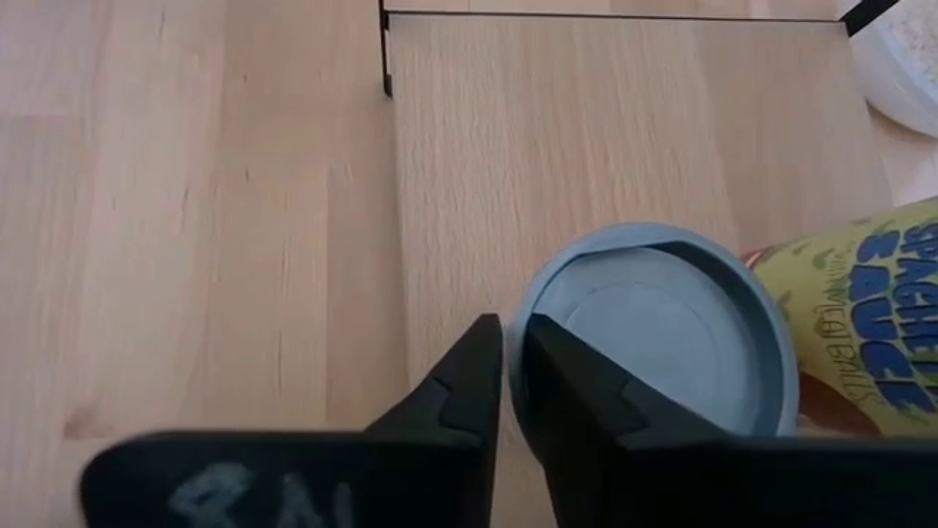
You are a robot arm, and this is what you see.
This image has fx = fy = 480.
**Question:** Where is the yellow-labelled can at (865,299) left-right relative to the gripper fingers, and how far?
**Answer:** That's 8 centimetres to the right.

